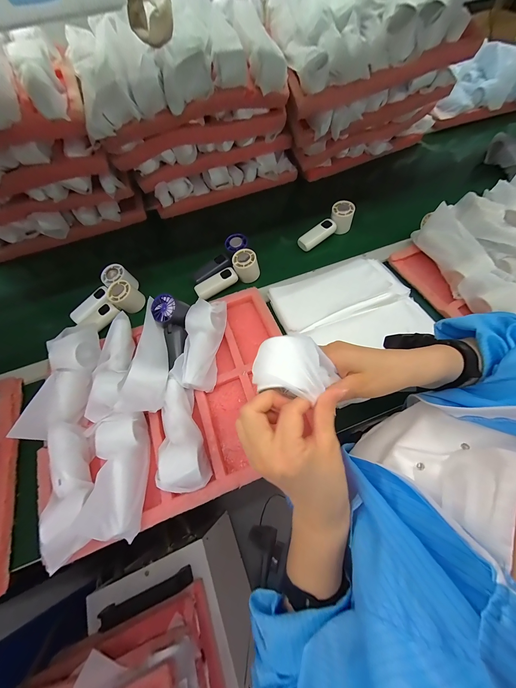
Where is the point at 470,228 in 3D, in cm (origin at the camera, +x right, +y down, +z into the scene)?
(42.5, -23.1, 47.1)

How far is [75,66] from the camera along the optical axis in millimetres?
463

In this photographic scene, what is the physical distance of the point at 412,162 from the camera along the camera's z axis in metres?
0.865

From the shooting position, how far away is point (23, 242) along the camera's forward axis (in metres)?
0.621

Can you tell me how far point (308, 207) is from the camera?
766 mm

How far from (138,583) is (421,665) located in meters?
0.694

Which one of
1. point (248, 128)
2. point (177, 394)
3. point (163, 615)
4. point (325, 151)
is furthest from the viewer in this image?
point (325, 151)

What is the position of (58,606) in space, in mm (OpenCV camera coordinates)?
(-504, 665, 596)

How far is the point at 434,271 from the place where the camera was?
1.663ft

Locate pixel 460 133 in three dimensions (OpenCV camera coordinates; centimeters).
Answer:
(74.0, -77.1, 86.1)

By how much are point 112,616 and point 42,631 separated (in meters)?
0.173

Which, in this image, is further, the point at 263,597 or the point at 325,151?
the point at 325,151

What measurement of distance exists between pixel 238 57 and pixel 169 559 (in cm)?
109.9

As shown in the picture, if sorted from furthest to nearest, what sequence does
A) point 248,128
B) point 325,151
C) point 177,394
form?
point 325,151 > point 248,128 > point 177,394

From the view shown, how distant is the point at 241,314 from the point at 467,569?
0.435 meters

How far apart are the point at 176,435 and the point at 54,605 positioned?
2.311 ft

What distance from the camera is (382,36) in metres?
0.500

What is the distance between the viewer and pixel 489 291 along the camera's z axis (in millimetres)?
434

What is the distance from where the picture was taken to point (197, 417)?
395mm

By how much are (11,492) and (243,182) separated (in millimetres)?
836

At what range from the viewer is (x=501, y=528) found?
150 mm

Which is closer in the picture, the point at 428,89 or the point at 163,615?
the point at 163,615

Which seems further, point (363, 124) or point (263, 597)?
point (363, 124)
